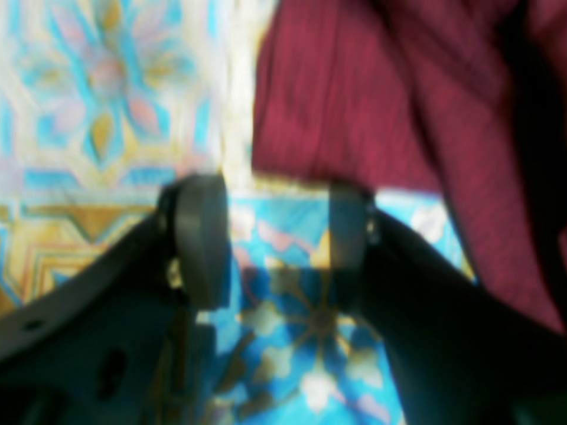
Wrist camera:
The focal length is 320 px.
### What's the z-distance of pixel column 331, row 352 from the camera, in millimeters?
116mm

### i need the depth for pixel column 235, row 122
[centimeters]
12cm

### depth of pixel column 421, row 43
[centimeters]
12cm

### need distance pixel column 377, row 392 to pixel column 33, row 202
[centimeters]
15cm

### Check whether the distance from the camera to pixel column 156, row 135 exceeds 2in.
yes

